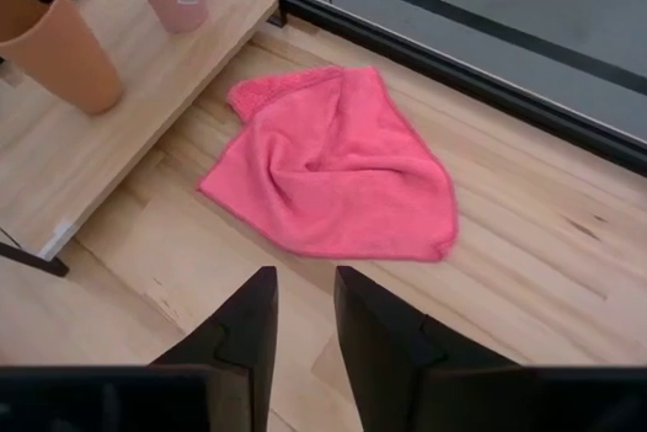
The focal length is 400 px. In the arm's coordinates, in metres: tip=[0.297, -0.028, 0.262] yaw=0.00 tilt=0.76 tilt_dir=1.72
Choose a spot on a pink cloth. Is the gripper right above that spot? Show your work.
Pink cloth: at (327, 174)
Where the gripper would land: (329, 351)
Offset right in the picture ≈ 0.007 m
Offset up in the picture ≈ 0.168 m
Picture right, in the arm's axes = (cos(yaw), sin(yaw)) = (cos(0.00), sin(0.00)) = (1.000, 0.000)
Picture up, in the arm's axes = (-sin(yaw), cos(yaw)) = (0.000, 1.000)
Move = offset right · picture right + offset up · picture up = 0.007 · (1.000, 0.000) + 0.168 · (0.000, 1.000) = (0.007, 0.168) m
Target = tip + move = (0.297, -0.028) + (0.007, 0.168) = (0.304, 0.140) m
Length of the move = √(0.007² + 0.168²) = 0.168 m
Lined up (within 0.02 m)? 0.168 ≥ 0.02, so no
